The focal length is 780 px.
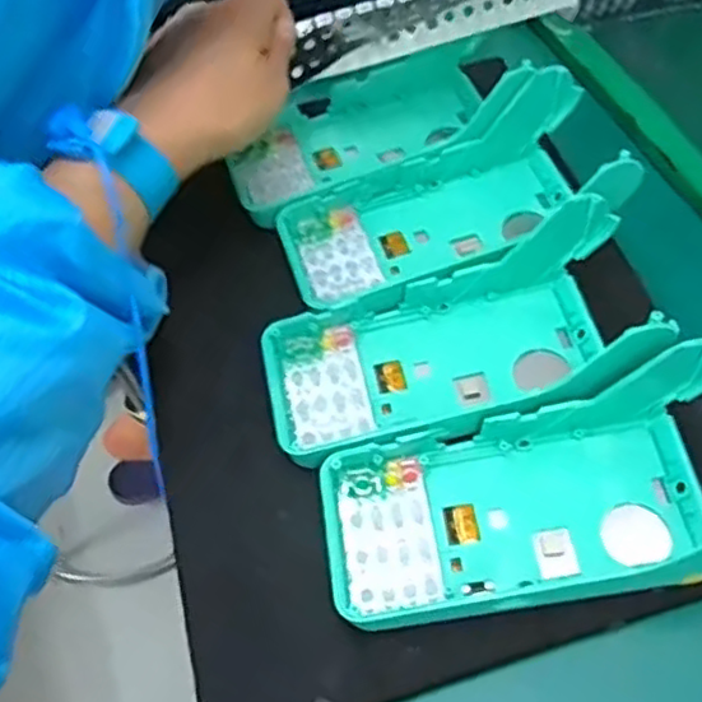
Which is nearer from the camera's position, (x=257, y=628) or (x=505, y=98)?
(x=257, y=628)

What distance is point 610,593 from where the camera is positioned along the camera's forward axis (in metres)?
0.296

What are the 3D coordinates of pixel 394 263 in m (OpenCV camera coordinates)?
(0.023, -0.045, 0.404)

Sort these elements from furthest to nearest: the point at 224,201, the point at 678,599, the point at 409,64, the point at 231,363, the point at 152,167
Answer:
the point at 409,64
the point at 224,201
the point at 231,363
the point at 152,167
the point at 678,599

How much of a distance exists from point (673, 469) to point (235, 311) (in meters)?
0.218

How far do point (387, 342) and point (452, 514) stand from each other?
0.093 m

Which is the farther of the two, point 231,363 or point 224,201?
point 224,201

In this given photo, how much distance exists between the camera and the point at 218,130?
366mm

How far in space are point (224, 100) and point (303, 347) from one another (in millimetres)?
119

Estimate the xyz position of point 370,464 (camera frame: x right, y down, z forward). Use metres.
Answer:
(0.008, 0.049, 0.335)

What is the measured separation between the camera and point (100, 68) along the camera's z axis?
0.366 meters

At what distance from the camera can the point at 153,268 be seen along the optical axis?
1.243ft

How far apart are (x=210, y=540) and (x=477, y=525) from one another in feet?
0.374

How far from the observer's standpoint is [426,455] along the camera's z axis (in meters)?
0.338

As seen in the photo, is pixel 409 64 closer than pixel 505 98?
No

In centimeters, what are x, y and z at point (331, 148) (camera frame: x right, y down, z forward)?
(-1.1, -11.8, 45.9)

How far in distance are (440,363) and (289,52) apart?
7.59 inches

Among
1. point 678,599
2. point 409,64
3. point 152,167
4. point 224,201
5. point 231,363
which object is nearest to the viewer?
point 678,599

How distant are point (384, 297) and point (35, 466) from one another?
0.565ft

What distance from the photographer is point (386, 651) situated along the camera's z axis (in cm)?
30.4

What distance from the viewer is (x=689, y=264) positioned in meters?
0.416

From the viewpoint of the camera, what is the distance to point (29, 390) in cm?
30.7

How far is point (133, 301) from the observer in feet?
1.102
